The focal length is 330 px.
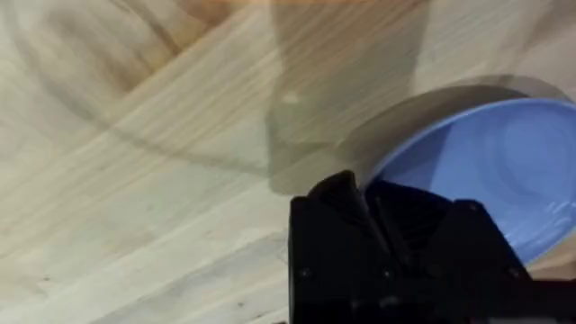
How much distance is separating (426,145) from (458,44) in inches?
2.38

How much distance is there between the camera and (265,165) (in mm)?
211

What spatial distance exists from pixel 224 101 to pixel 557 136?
203mm

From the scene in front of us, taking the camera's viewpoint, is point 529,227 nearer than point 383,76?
No

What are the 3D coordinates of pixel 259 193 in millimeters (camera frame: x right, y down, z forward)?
(-18, 20, 224)

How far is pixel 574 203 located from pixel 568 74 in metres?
0.089

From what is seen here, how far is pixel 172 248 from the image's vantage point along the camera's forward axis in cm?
24.8

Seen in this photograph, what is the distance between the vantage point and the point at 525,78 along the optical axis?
0.189 metres

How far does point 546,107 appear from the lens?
0.200 m

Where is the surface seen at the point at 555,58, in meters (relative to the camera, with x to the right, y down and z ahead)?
(0.151, -0.059, 0.183)

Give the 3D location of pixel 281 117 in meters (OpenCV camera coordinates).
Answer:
(-0.002, -0.028, 0.193)

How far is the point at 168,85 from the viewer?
178mm

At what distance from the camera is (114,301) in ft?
0.919

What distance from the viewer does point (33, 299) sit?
0.894ft

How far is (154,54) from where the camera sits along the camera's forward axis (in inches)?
6.64

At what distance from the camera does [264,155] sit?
0.679 feet

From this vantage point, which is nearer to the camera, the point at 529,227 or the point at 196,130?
the point at 196,130

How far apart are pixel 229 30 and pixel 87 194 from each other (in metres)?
0.144

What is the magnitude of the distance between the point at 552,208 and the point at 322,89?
0.178m

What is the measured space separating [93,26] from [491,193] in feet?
0.833

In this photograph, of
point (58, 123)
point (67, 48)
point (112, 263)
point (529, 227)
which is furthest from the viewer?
point (112, 263)

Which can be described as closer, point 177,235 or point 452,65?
point 452,65

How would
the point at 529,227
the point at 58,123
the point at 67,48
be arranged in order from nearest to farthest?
1. the point at 67,48
2. the point at 58,123
3. the point at 529,227
